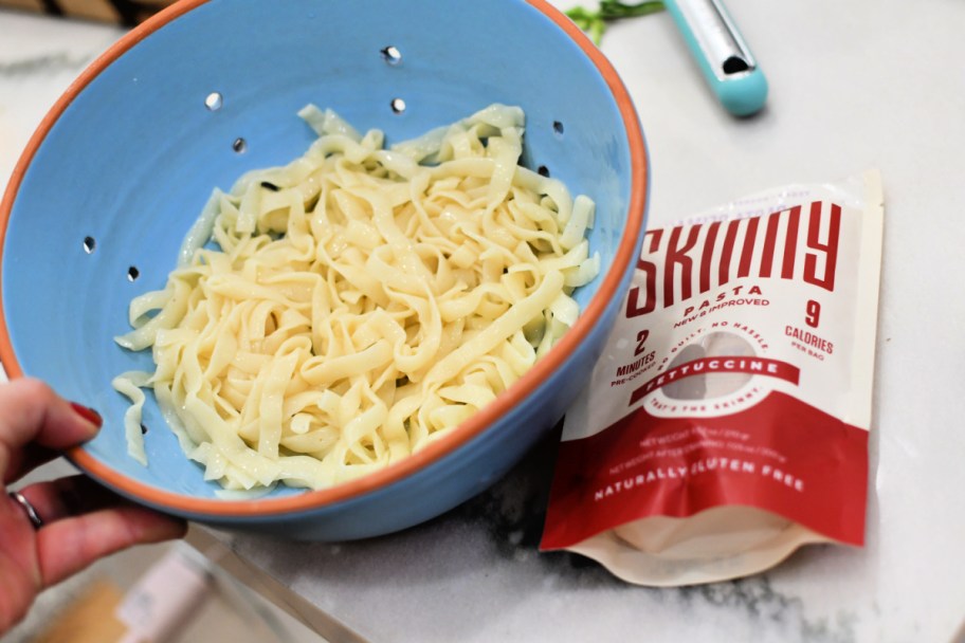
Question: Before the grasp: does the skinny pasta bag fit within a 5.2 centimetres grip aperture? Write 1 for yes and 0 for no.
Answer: 0

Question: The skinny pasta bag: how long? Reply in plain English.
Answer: close to 19.5 centimetres

